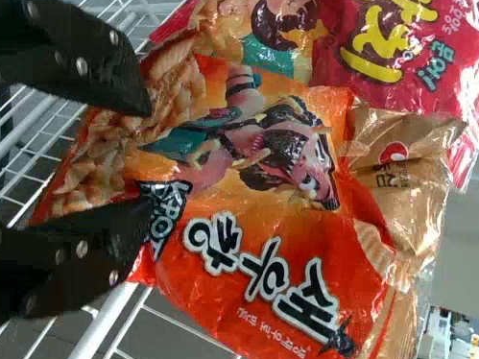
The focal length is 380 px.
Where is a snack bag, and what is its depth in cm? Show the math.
Position in the image: (299, 196)
Opposite edges: (66, 157), (420, 267)
Apparent size = sqrt((420 - 66)^2 + (267 - 157)^2) = 371 px
True size ≈ 18.9 cm
Distance from the camera = focal length * true size / apparent size = 380 * 18.9 / 371 = 19.4 cm
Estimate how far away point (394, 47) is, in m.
0.214
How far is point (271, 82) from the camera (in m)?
0.204
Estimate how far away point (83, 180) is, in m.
0.198
